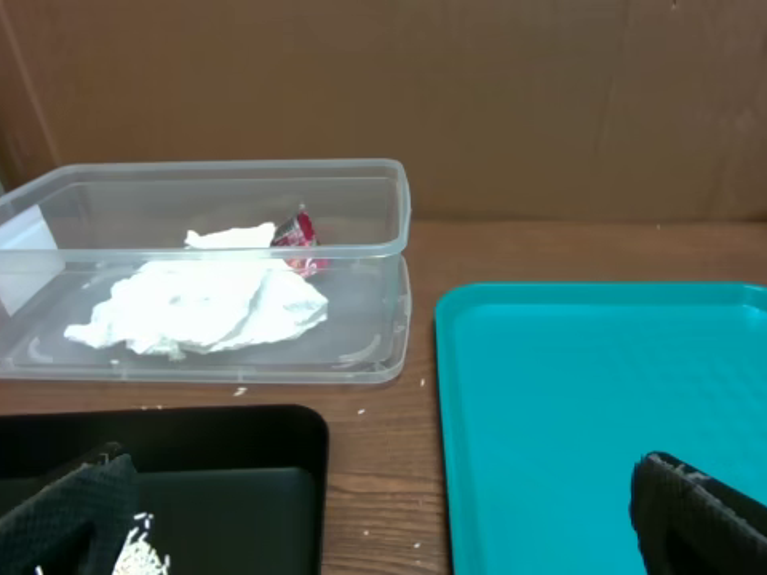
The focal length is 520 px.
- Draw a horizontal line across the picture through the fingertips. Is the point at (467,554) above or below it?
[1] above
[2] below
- 2
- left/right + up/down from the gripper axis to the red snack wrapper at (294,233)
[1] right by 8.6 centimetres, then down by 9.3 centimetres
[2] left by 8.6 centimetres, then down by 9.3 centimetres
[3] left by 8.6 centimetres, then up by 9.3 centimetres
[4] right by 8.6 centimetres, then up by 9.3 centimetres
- 2
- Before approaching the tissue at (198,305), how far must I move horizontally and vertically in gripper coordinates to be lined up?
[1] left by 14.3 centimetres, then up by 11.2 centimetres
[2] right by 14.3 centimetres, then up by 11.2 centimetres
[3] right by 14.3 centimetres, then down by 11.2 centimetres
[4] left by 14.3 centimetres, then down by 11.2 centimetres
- 4
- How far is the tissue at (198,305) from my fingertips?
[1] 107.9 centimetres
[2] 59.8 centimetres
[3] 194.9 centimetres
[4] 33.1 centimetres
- 4
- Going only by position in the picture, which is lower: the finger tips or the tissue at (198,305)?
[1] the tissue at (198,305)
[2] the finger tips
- 2
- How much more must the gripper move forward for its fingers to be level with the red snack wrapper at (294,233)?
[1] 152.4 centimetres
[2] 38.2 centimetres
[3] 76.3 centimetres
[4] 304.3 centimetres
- 2
